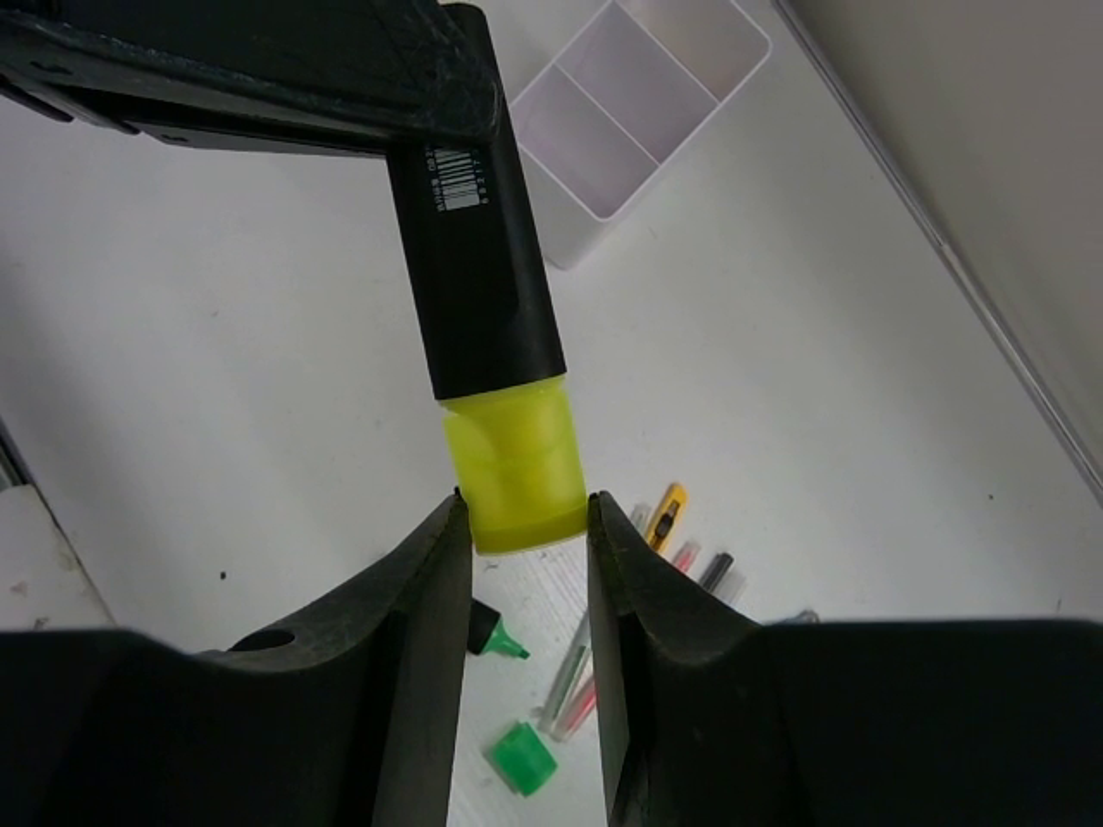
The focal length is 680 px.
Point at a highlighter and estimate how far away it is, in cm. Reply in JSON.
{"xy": [495, 360], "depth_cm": 13.2}
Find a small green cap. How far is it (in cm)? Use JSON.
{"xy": [519, 757], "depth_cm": 38.0}
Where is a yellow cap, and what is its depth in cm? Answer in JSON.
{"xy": [510, 438], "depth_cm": 13.5}
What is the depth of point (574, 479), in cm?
14.1
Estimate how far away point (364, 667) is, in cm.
6.3
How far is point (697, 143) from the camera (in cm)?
56.4
